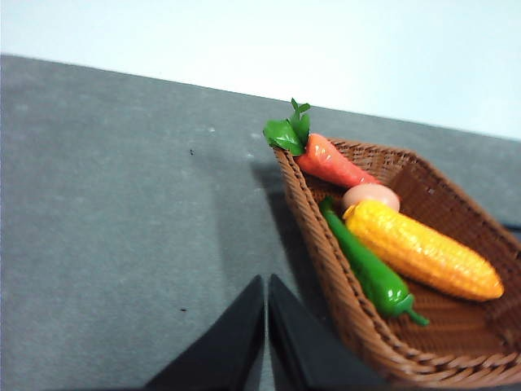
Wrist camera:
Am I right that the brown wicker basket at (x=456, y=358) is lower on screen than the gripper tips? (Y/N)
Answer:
Y.
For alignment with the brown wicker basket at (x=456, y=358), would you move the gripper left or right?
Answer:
Right.
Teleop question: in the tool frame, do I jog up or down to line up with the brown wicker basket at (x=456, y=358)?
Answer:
Down.
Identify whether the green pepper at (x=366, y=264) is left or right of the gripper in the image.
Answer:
Right.
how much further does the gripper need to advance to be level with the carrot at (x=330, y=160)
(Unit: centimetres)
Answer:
Approx. 26.8 cm.
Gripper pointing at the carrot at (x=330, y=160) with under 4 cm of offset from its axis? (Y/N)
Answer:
N.
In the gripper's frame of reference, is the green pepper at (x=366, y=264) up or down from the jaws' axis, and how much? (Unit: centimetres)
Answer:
7.7 cm down.
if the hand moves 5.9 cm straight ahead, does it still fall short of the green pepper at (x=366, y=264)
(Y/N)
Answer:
Y.
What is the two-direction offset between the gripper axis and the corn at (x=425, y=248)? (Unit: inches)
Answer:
5.1 in right, 3.0 in down.
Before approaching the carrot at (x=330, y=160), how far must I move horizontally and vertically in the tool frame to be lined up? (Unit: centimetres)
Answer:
6.5 cm right, 2.8 cm down.
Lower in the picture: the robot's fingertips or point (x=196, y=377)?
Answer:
Point (x=196, y=377).
